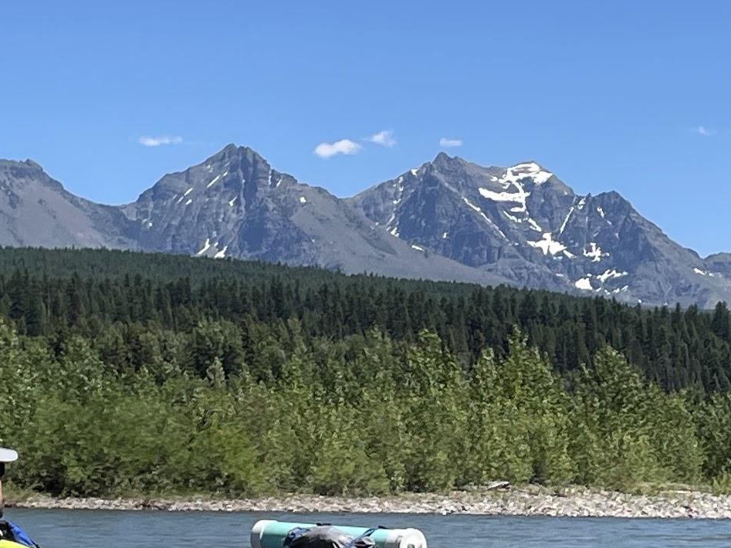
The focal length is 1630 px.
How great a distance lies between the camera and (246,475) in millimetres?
58259

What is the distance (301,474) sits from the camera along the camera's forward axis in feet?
209

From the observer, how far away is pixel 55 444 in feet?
178

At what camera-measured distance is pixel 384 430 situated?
68405mm

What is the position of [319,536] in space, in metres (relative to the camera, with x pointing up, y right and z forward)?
(-1.78, -0.31, 10.94)

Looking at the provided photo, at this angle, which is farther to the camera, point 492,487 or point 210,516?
point 492,487

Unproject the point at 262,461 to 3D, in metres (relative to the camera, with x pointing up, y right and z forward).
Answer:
(-7.22, -3.97, 62.18)

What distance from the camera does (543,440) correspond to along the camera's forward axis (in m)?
73.4

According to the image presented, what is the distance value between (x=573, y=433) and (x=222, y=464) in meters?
24.6

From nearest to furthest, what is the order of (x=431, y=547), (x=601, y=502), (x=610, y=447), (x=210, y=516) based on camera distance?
1. (x=431, y=547)
2. (x=210, y=516)
3. (x=601, y=502)
4. (x=610, y=447)

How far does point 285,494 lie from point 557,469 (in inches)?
610

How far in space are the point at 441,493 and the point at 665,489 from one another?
12897mm

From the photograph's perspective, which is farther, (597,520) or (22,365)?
(22,365)

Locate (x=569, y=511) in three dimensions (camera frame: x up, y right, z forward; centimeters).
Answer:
(-853, 733, 5815)

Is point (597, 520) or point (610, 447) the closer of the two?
point (597, 520)

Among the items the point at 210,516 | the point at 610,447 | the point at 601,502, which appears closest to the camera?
the point at 210,516

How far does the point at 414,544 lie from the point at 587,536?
29147 mm

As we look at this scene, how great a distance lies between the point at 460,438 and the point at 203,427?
14959mm

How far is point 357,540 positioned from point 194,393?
50.8 meters

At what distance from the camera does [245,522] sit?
142 feet

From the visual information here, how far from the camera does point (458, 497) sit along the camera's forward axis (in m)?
63.3

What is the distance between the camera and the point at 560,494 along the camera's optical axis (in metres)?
67.8

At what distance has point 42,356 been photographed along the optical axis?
74539 mm
